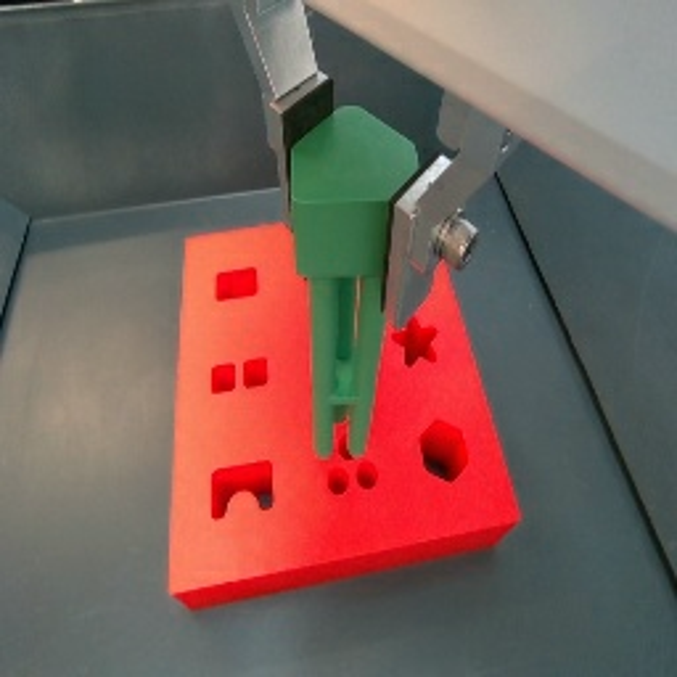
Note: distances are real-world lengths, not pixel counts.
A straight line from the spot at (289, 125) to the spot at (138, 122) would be 348 mm long.
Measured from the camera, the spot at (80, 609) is 287 mm away.
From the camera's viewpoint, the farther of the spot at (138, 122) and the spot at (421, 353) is the spot at (138, 122).
